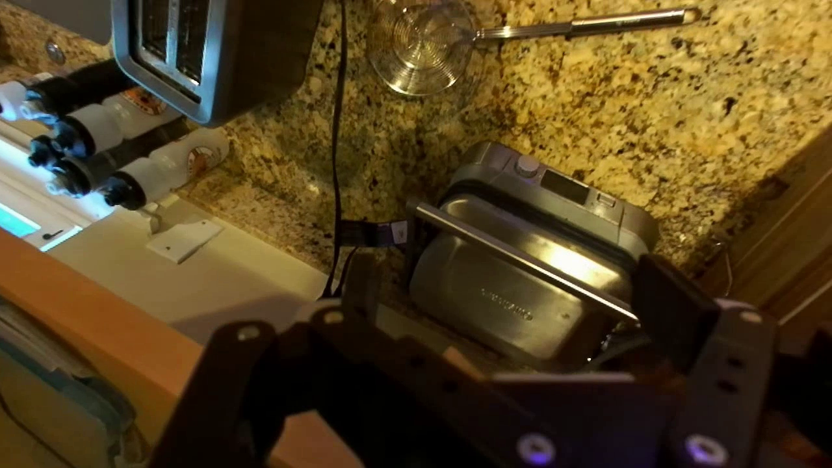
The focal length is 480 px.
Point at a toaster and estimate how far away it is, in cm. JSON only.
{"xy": [521, 268], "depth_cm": 58.0}
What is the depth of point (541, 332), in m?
0.666
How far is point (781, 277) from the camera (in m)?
0.496
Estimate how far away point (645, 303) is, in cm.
15.4
